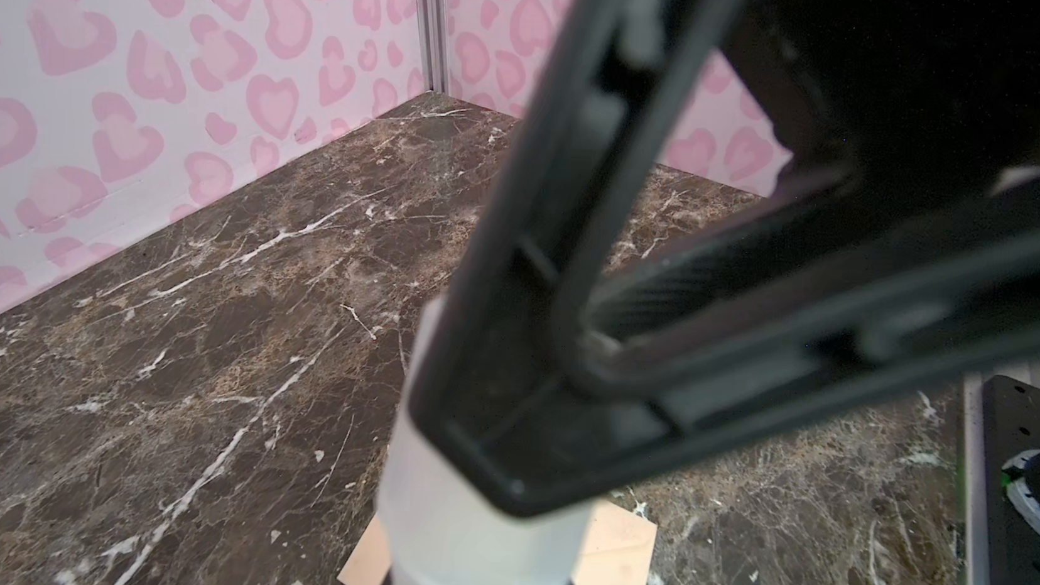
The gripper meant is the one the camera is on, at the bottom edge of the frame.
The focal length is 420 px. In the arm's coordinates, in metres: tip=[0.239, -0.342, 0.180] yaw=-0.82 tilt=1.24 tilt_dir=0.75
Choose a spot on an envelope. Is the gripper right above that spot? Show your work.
Envelope: pixel (618, 543)
Where the gripper would land: (470, 567)
Gap right in the image ≈ 0.087 m
Gap up in the image ≈ 0.060 m
Image right, in the arm's axes = (cos(yaw), sin(yaw)) = (cos(-0.82), sin(-0.82)) = (0.682, -0.731)
Image up, in the arm's axes = (-sin(yaw), cos(yaw)) = (0.731, 0.682)
Move = gap right × image right + gap up × image up = 0.087 × (0.682, -0.731) + 0.060 × (0.731, 0.682) = (0.103, -0.023) m
Goal = tip + move = (0.239, -0.342) + (0.103, -0.023) = (0.342, -0.365) m
Distance to move = √(0.103² + (-0.023)²) = 0.106 m
Lined up (within 0.02 m)? 0.106 ≥ 0.02, so no
